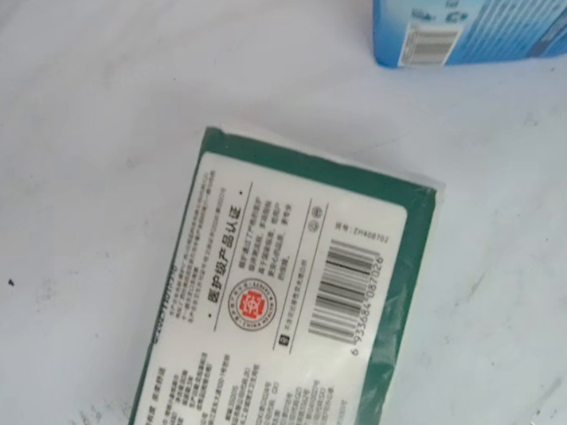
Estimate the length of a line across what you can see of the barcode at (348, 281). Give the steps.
Physical size ~ 3.1 cm
Edge pixels: (332, 338), (358, 247)
Size in pixels = sqrt((358 - 332)**2 + (338 - 247)**2) = 95 px
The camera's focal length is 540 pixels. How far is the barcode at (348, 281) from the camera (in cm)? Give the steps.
Depth = focal length * physical size / size in pixels = 540 * 3.1 / 95 = 17.6 cm
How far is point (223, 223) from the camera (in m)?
0.191
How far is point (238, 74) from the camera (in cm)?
24.9
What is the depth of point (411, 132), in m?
0.240
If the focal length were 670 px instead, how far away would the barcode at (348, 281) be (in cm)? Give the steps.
Depth = focal length * physical size / size in pixels = 670 * 3.1 / 95 = 21.9 cm
